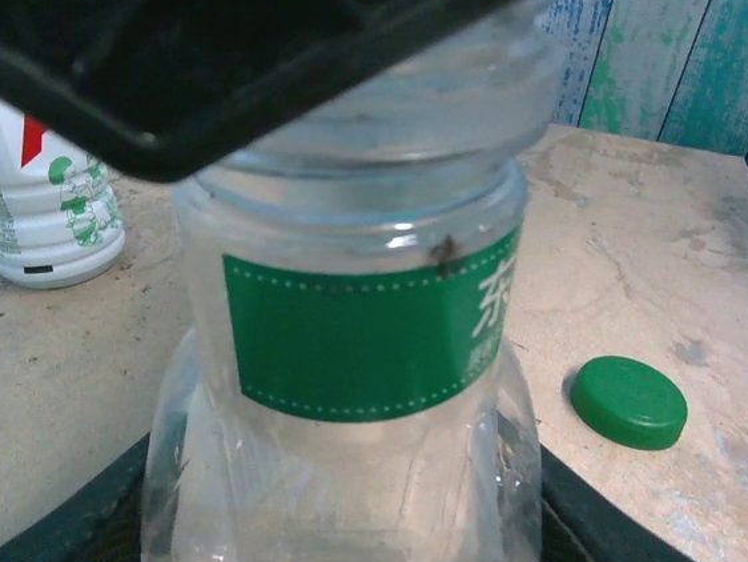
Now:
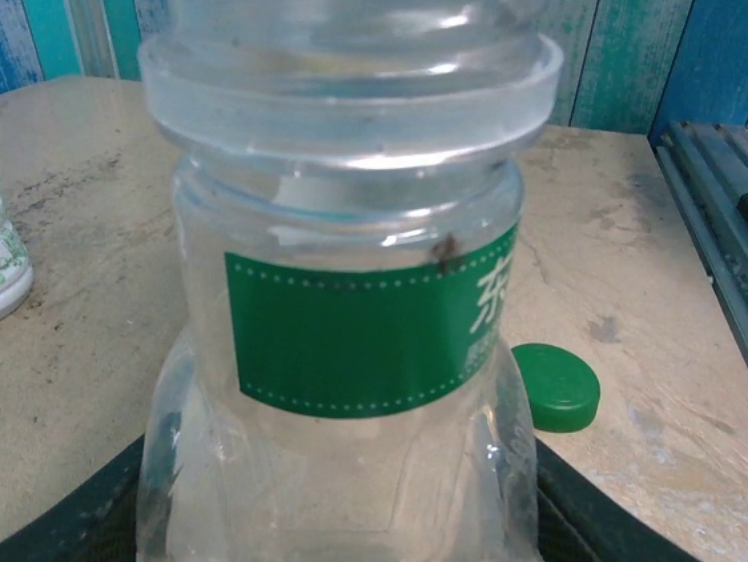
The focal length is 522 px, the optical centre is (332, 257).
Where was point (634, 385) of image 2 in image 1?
[722, 412]
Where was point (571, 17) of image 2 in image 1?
[673, 28]
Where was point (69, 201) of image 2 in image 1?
hidden
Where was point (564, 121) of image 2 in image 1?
[653, 136]
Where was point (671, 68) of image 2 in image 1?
out of view
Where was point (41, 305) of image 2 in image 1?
[130, 268]
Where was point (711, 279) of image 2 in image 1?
out of view
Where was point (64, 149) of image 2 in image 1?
hidden
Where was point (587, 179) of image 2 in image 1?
[676, 197]
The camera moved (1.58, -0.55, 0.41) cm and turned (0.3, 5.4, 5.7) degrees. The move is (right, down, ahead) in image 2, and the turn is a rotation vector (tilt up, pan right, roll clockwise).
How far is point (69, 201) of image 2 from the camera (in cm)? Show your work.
Match in image 1: hidden, so can't triangulate
Estimated depth ≈ 36.8 cm
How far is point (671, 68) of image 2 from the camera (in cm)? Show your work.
Match in image 1: out of view, so can't triangulate
Estimated depth ≈ 51.7 cm
